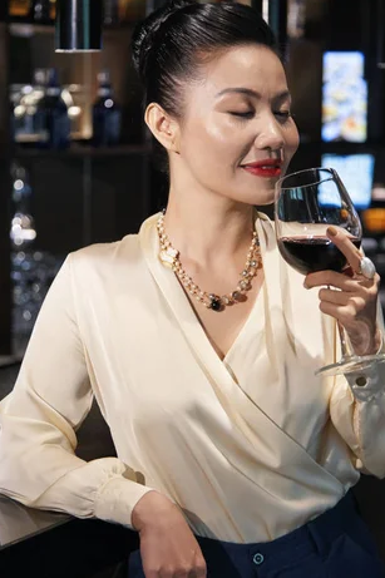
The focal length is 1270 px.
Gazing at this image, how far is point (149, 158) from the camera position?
4.30 metres

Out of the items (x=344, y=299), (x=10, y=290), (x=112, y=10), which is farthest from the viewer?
(x=112, y=10)

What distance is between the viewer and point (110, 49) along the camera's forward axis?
4.35m

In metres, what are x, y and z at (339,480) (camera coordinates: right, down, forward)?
(0.21, 0.28, 1.83)

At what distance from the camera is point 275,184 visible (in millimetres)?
1750

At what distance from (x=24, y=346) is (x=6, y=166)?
1.80 ft

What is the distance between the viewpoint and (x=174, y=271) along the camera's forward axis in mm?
1867

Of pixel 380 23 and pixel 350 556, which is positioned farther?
pixel 380 23

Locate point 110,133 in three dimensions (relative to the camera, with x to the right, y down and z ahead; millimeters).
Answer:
(-276, -526, 4291)

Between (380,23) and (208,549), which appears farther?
(380,23)

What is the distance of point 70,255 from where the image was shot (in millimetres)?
1837

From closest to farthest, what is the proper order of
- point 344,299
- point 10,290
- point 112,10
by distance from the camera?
point 344,299
point 10,290
point 112,10

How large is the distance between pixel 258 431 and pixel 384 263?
3.97m

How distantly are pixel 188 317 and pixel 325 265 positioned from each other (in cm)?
27

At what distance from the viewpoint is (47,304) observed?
6.06 feet

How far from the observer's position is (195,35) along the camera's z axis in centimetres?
182

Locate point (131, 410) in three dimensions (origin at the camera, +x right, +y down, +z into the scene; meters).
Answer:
(-0.09, 0.17, 1.77)

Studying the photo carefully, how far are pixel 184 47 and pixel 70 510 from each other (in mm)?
679

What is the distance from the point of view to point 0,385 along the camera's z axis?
108 inches

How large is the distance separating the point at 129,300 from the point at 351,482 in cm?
42

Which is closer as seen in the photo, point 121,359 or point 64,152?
point 121,359

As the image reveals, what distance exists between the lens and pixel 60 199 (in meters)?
4.77

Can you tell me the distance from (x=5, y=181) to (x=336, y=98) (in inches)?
126
